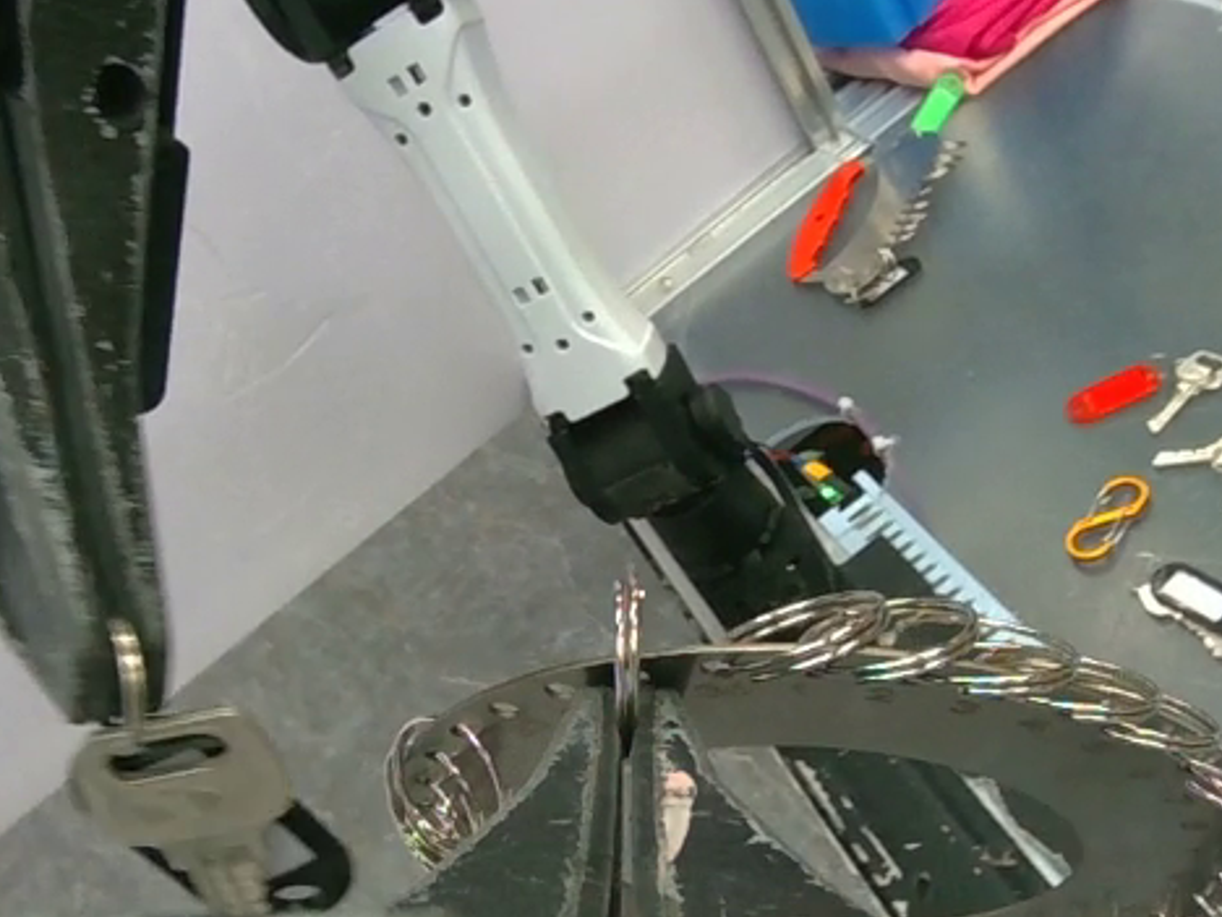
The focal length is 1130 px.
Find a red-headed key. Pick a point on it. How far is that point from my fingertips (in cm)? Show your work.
Where the fingertips would meet: at (627, 715), depth: about 14.9 cm
Red-headed key: at (1126, 385), depth: about 58.6 cm
Forward = object depth - fingertip depth = 58.6 - 14.9 = 43.7 cm
Right of the fingertips: about 25.5 cm
Down from the fingertips: about -11.7 cm
Distance = sqrt(forward^2 + right^2 + down^2) = sqrt(43.7^2 + 25.5^2 + (-11.7)^2) = 51.9 cm
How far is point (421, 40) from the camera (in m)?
0.473
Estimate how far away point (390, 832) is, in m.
0.683
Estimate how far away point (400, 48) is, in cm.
47.5
